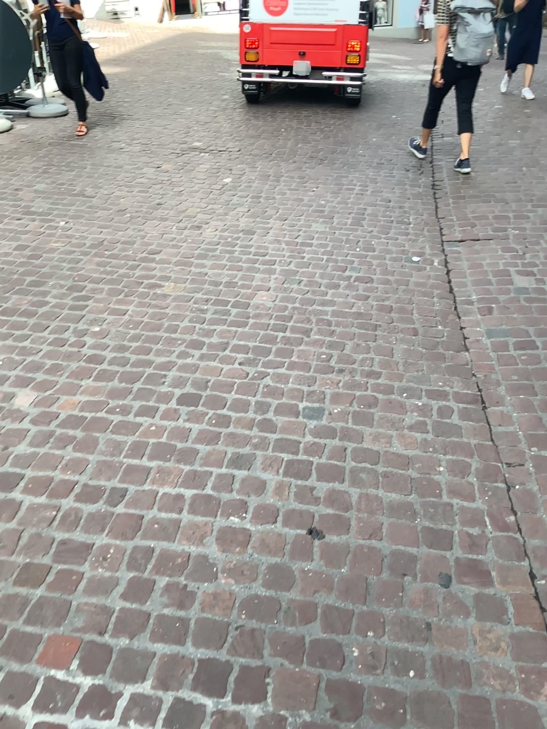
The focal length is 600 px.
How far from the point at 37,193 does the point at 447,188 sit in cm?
310

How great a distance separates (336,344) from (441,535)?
1118 mm

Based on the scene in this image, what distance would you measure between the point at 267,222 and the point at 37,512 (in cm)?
262

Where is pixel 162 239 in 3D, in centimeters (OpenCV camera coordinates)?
(-68, -73, 373)

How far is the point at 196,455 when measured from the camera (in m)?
2.11

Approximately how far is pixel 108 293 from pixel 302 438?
1.49m

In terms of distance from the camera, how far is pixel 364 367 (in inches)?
101

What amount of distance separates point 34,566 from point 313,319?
66.4 inches

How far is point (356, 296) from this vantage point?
3135 mm

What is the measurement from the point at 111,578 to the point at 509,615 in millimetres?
1082

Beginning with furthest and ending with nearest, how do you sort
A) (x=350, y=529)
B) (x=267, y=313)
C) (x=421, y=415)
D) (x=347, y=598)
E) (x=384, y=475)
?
(x=267, y=313) → (x=421, y=415) → (x=384, y=475) → (x=350, y=529) → (x=347, y=598)

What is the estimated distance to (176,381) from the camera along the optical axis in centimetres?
248

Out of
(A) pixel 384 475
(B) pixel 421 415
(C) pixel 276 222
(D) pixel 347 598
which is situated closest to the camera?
(D) pixel 347 598

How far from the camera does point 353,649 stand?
1.51 metres

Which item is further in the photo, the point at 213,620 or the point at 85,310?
the point at 85,310

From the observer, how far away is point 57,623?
1.57 metres

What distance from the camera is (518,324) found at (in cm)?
288

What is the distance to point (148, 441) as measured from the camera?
217 cm

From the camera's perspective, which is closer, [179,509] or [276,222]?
[179,509]

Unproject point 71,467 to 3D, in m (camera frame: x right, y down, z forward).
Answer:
(-0.69, 0.38, 2.06)

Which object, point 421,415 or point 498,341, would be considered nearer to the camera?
point 421,415

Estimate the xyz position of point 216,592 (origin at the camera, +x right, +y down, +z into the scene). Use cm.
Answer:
(-15, 65, 165)

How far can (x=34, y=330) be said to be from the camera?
2.82 meters
